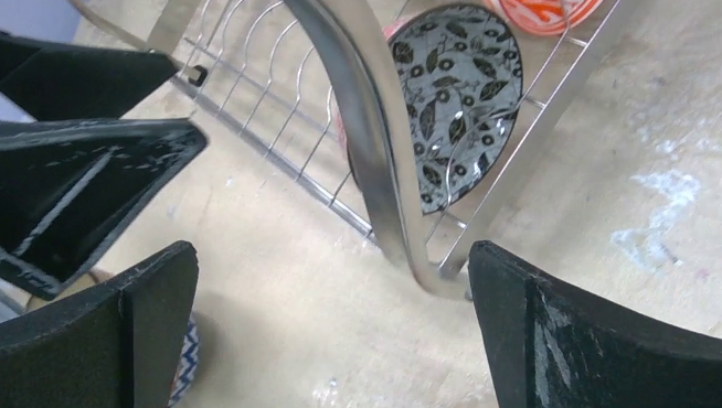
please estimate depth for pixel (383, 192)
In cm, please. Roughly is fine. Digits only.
15

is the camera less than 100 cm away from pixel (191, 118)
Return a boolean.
True

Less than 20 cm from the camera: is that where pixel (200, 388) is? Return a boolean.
False

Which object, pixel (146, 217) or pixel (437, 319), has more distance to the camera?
pixel (146, 217)

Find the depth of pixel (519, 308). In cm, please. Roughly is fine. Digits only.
11

